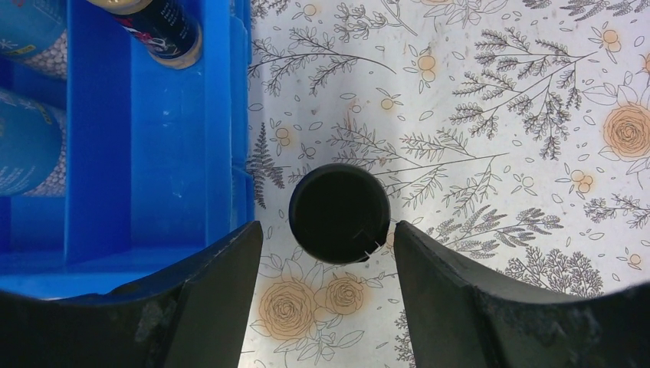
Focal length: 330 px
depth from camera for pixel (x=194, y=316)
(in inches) About 3.0 in.
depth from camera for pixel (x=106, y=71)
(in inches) About 8.1 in.
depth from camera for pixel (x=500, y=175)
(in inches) About 9.4 in.
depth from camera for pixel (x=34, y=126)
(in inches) About 6.8 in.
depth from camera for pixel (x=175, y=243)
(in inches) About 9.0 in.
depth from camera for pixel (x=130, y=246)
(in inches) About 8.9 in.
